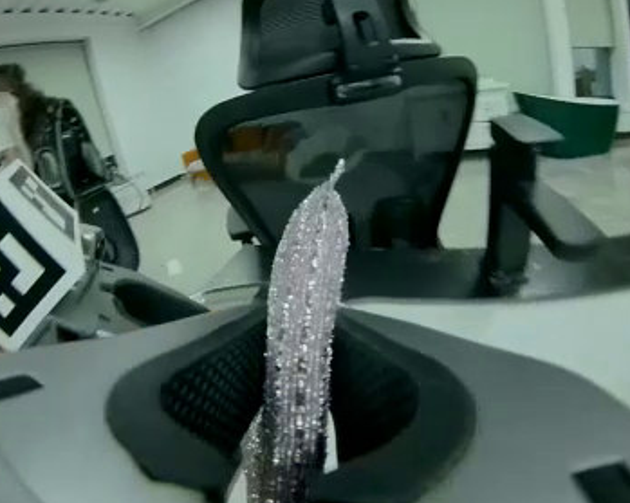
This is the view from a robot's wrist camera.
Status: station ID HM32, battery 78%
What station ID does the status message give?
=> HM32
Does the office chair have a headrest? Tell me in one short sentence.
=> Yes, there is a headrest above its backrest.
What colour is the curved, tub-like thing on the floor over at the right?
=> Dark green
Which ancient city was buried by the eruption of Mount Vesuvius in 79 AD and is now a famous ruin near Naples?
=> Pompeii
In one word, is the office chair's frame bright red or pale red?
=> Black
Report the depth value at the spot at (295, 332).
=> 0.10m.
